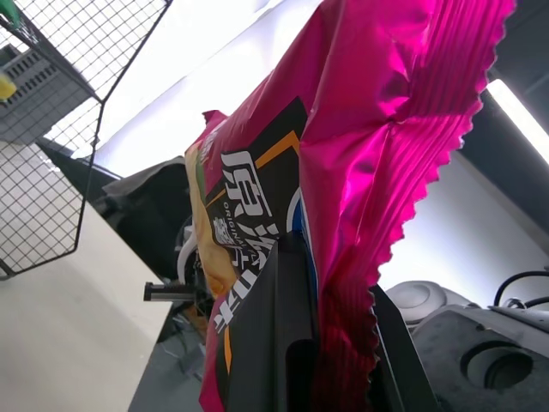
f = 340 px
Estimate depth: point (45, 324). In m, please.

0.368 m, roughly.

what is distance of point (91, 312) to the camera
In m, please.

Roughly 0.455 m.

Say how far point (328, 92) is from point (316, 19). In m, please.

It's about 0.022 m.

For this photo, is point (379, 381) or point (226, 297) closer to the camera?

Looks like point (379, 381).

